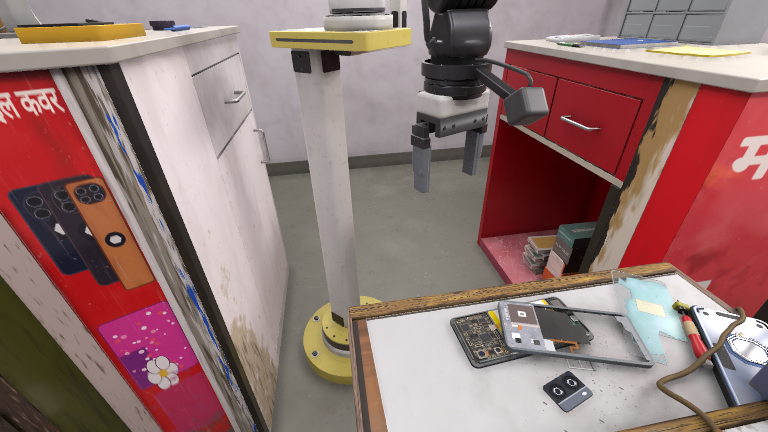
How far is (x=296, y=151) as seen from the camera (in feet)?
8.082

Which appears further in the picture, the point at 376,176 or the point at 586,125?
the point at 376,176

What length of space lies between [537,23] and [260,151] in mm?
2140

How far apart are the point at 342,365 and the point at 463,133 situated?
2.047 m

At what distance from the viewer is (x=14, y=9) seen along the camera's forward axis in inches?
27.03

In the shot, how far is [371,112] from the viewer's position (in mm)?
2407

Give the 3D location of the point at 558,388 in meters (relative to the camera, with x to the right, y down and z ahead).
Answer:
(0.185, 0.183, 0.351)

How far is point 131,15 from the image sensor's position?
189.5cm

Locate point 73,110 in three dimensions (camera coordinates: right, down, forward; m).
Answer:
(-0.392, -0.133, 0.417)

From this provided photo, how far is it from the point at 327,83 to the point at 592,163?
0.737 meters

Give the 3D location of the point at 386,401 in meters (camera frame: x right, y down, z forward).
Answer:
(0.003, 0.194, 0.346)

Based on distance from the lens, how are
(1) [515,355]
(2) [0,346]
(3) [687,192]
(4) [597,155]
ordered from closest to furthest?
1. (1) [515,355]
2. (2) [0,346]
3. (3) [687,192]
4. (4) [597,155]

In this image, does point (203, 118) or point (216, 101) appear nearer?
point (203, 118)

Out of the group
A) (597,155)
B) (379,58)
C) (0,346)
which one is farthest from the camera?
(379,58)

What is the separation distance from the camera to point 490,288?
18.84 inches

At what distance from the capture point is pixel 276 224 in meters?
1.398

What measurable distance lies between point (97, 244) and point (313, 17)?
2.007 meters

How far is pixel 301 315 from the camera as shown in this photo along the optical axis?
1.349 m

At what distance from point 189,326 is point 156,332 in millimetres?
53

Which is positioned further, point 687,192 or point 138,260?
point 687,192

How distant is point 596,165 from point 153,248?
103.8 cm

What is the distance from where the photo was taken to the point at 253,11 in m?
1.980

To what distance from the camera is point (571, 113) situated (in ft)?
3.141
